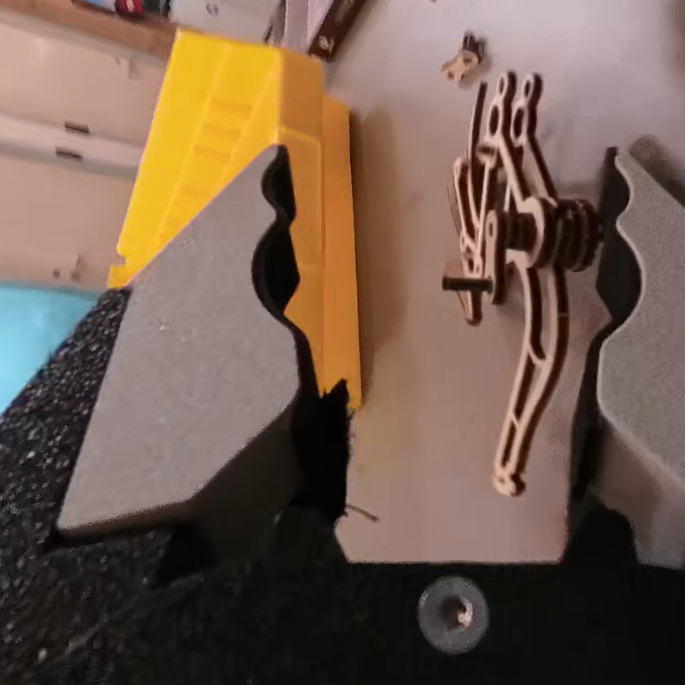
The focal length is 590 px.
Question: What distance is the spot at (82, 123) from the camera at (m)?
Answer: The depth is 4.476 m.

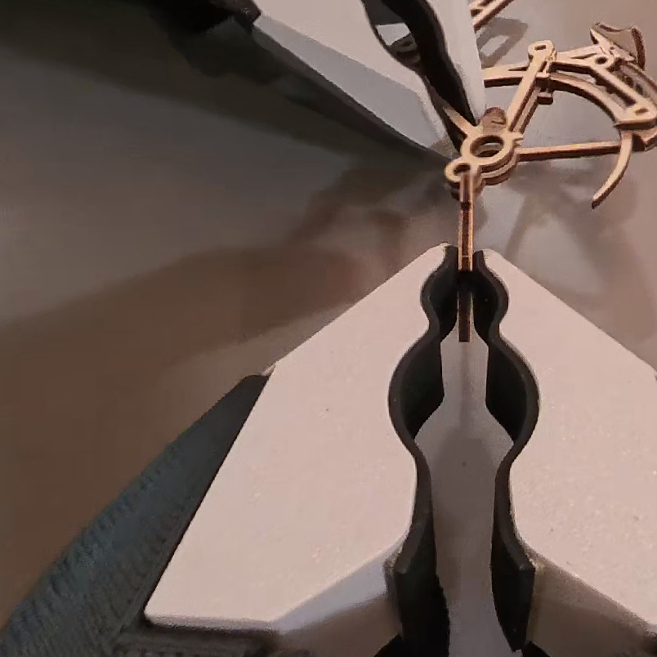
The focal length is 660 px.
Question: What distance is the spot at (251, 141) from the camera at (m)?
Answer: The depth is 0.219 m.

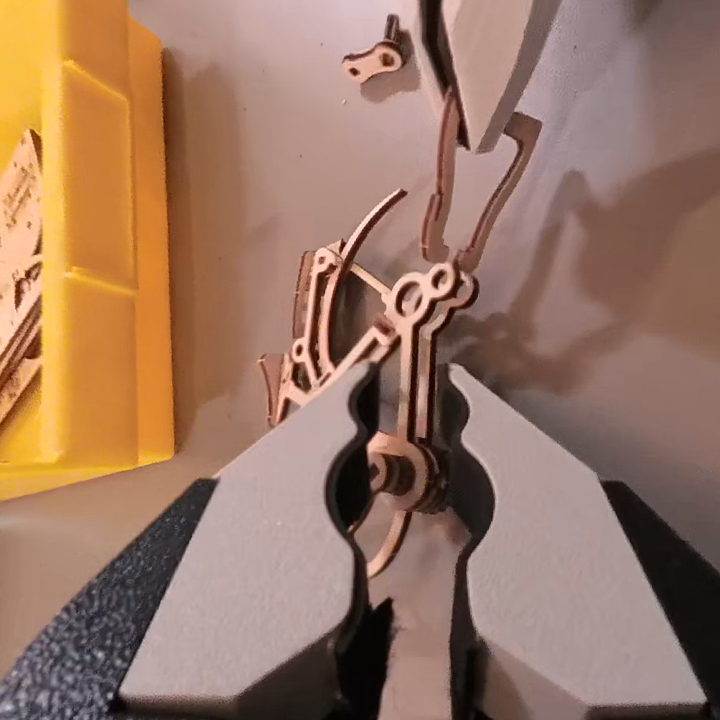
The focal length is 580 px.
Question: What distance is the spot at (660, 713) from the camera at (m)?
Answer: The depth is 0.056 m.

